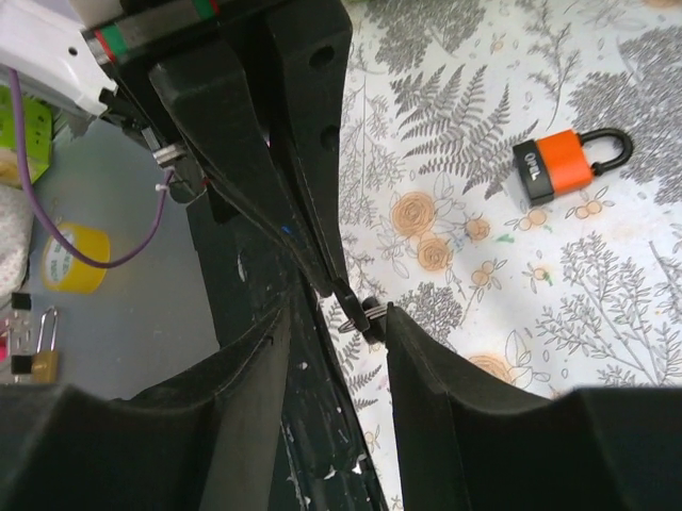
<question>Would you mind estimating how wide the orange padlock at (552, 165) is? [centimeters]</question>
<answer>4.1</answer>
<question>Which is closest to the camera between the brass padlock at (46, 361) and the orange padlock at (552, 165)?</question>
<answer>orange padlock</answer>
